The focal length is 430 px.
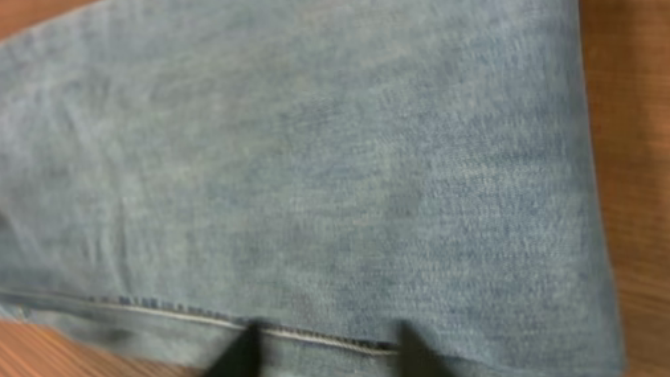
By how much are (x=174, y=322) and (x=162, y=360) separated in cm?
3.3

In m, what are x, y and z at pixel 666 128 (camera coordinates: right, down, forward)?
(0.116, -0.021, 0.149)

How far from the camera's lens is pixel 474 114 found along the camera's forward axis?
0.176 metres

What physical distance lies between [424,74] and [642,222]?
0.100m

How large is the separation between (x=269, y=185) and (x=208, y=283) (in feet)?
0.260

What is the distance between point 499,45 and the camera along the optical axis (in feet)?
0.548

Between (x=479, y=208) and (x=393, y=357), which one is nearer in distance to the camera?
(x=479, y=208)

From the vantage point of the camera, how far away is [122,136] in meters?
0.285

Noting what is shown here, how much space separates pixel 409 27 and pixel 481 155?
0.063m

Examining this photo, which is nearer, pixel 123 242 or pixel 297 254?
pixel 297 254

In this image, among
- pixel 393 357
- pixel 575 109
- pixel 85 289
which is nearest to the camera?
pixel 575 109

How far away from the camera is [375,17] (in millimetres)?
192

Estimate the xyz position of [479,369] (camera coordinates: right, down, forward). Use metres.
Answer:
(0.064, 0.079, 0.190)

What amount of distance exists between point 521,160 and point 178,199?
19.8 centimetres

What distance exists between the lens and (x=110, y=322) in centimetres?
31.6

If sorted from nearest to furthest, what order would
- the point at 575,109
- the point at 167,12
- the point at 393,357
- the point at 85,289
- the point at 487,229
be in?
the point at 575,109 → the point at 487,229 → the point at 393,357 → the point at 167,12 → the point at 85,289

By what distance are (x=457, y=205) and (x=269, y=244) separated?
106 millimetres

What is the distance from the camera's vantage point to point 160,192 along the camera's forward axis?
275 millimetres

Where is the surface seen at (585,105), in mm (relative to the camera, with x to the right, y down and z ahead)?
(93, -31, 158)

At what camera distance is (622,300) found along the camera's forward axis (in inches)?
6.37

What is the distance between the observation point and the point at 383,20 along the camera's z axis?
0.191 m

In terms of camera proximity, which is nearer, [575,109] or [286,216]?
[575,109]

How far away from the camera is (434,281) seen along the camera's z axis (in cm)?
19.4
